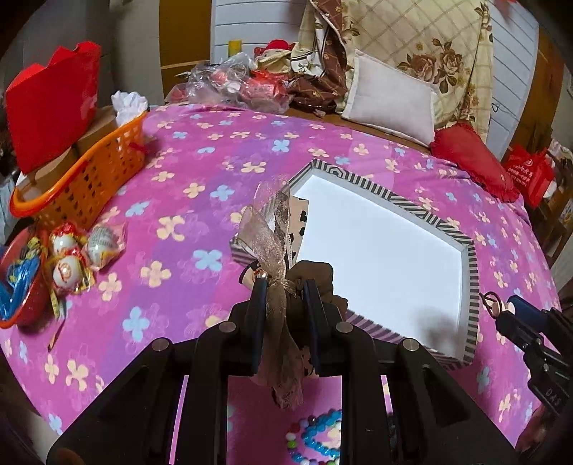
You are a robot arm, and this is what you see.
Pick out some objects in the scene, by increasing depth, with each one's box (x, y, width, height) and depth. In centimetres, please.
wrapped white ball: [85, 225, 34, 44]; 21.8 cm
white tray with striped rim: [289, 159, 190, 210]; 27.6 cm
white pillow: [342, 50, 92, 97]; 68.3 cm

